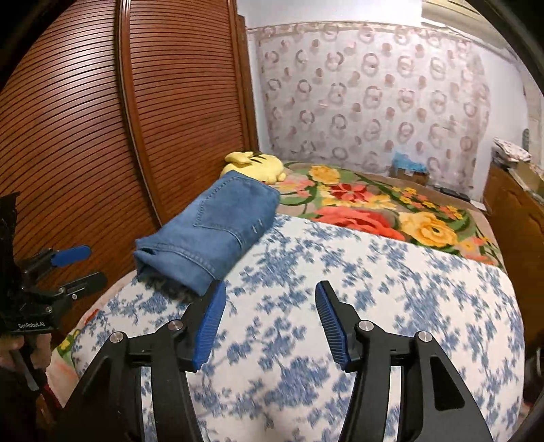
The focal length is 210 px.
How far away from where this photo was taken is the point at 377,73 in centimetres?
118.1

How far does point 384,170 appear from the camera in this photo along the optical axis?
163.8 cm

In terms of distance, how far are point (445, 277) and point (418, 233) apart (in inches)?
22.39

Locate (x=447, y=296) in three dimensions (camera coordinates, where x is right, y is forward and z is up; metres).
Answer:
(0.273, 0.234, -0.096)

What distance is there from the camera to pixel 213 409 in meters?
0.169

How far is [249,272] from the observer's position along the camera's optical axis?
334mm

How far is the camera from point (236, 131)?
3.458ft

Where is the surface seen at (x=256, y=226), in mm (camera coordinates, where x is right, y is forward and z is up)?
(-26, 372, 14)

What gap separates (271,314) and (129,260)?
27.79 inches

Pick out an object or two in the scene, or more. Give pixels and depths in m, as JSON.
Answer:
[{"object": "bright floral blanket", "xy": [374, 206], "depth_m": 0.902}, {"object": "blue-flowered quilt", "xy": [374, 306], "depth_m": 0.256}]

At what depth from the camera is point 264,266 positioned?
34.2cm

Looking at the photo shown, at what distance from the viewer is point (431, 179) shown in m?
1.407

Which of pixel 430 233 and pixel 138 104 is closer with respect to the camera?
pixel 138 104

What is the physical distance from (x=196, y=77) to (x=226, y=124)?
31.7 cm

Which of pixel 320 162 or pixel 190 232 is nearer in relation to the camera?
pixel 190 232

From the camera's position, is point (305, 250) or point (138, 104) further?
point (138, 104)

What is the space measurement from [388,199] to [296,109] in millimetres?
1262

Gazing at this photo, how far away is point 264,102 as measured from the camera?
1.793 meters
